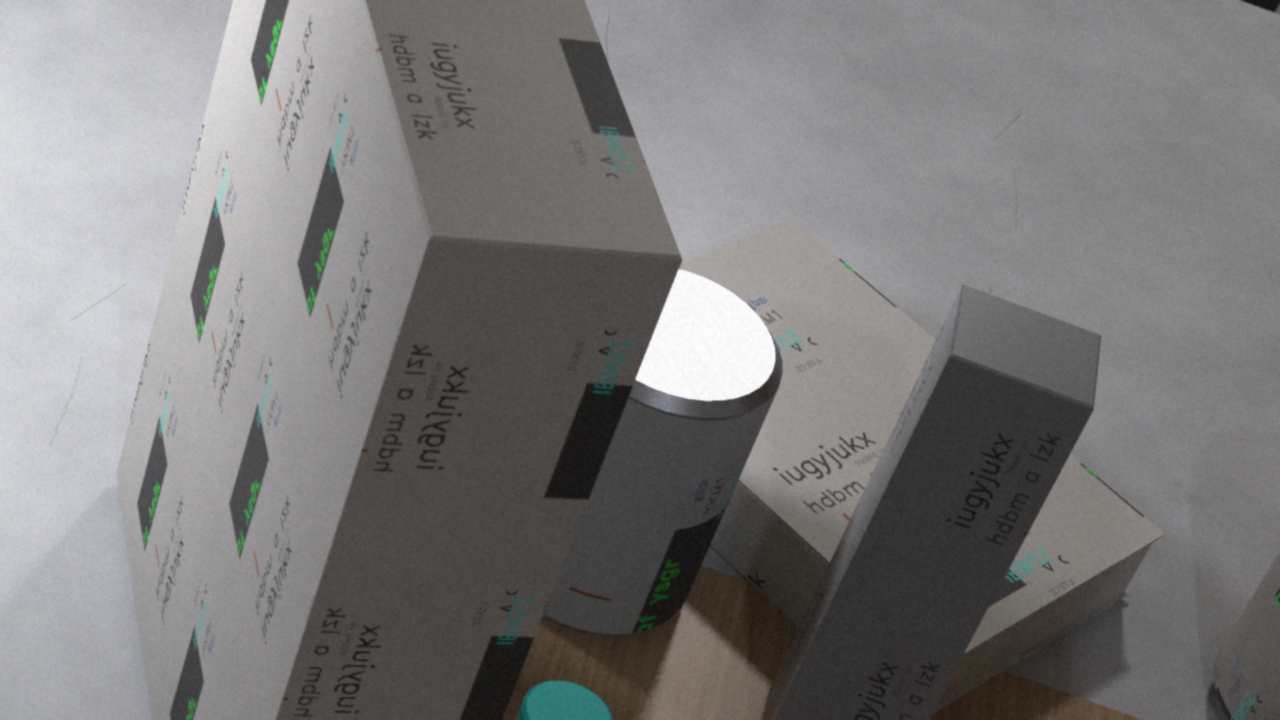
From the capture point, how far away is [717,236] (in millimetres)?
1167

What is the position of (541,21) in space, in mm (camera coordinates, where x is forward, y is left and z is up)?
(721, 25, 86)

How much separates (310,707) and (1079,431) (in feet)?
0.805

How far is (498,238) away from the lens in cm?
64.7

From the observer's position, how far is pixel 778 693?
0.941 metres

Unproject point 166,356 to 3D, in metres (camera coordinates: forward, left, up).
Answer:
(0.893, 0.149, 0.001)

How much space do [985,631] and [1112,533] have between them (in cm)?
8.7

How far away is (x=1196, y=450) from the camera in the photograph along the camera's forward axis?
115.3cm

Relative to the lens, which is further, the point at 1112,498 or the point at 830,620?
the point at 1112,498

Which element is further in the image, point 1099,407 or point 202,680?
point 1099,407

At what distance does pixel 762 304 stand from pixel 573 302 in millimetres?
422

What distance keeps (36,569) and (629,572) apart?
0.634 ft

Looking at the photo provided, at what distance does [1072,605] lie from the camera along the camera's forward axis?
1029mm

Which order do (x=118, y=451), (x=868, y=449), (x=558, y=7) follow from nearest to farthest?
(x=558, y=7), (x=118, y=451), (x=868, y=449)

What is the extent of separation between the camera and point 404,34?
27.51 inches

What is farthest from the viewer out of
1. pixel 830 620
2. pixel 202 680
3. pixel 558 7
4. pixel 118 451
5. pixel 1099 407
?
pixel 1099 407

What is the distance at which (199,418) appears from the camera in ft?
2.771

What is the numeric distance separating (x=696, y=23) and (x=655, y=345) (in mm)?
402

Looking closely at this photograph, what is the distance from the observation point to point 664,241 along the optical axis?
0.666 meters

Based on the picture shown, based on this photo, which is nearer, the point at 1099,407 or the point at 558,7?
the point at 558,7

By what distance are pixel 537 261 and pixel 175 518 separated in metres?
0.255

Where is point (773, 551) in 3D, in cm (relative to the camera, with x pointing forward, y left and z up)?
(99.6, -4.7, -6.7)

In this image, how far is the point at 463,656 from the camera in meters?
0.741
